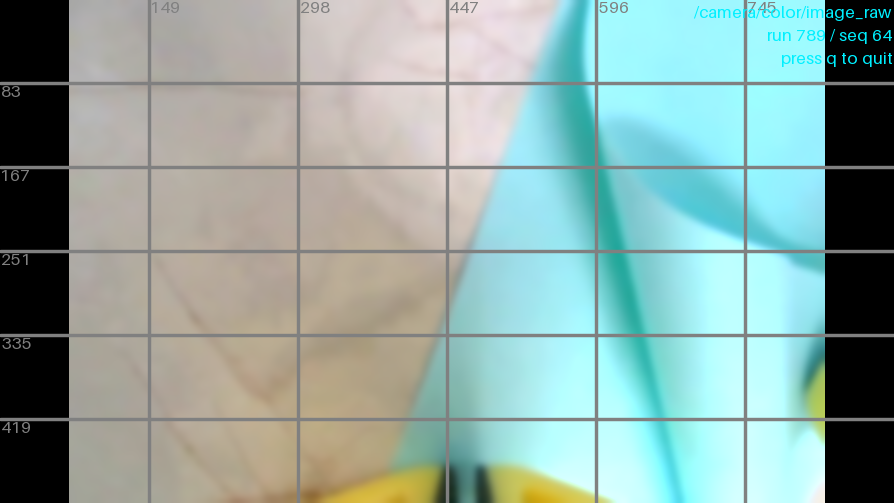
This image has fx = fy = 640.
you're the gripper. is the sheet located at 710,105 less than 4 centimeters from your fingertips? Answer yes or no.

No

